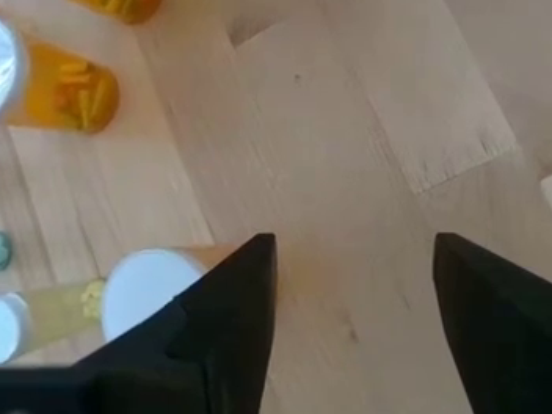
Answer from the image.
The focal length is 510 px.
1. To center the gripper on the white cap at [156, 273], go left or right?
Left
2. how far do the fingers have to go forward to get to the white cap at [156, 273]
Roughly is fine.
5 cm
